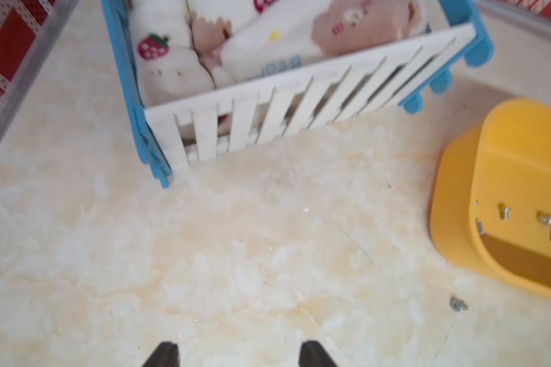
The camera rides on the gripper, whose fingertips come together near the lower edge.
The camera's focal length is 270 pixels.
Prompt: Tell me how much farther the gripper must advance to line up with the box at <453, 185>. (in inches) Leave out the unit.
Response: 7.1

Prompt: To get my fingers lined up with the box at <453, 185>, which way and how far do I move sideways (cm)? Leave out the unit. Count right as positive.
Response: 21.3

